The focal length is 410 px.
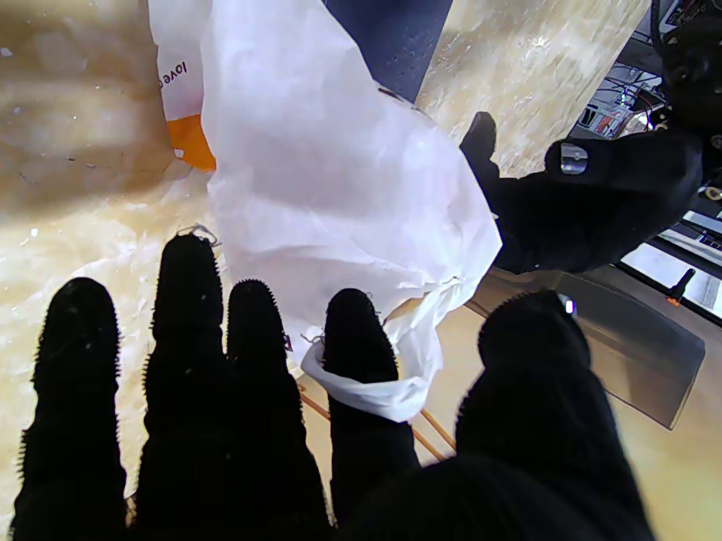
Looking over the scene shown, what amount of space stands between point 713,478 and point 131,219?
2.728ft

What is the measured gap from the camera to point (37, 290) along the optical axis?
196mm

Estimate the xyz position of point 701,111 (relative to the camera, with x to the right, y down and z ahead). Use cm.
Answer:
(19.9, -9.4, 27.2)

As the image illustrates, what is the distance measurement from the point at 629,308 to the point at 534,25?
26.85 inches

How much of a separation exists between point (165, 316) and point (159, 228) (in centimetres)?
16.2

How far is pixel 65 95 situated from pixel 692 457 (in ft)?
2.847

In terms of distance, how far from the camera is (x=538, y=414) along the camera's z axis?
6.9 centimetres

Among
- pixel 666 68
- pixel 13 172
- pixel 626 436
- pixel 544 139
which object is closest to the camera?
pixel 13 172

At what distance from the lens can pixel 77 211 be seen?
18.9cm

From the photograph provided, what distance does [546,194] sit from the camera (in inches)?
10.49

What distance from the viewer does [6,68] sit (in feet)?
0.439

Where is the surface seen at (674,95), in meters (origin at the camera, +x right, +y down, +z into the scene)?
(0.189, -0.107, 0.277)

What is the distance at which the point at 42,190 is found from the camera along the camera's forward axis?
16.9 cm

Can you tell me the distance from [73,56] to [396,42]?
0.182 metres

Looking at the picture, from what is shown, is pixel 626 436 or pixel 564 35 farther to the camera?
pixel 626 436

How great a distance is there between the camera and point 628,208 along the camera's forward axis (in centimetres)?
24.8

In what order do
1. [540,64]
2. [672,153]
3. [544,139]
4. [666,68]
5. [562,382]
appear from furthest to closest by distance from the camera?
[544,139]
[540,64]
[666,68]
[672,153]
[562,382]

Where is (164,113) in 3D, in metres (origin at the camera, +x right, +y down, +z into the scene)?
(-0.099, -0.079, 0.194)

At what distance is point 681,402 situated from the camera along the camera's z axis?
2.473ft

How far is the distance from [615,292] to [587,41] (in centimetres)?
55.2

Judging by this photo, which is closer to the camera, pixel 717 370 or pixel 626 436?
pixel 626 436

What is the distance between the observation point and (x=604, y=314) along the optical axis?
900 millimetres

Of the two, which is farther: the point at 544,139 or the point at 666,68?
the point at 544,139
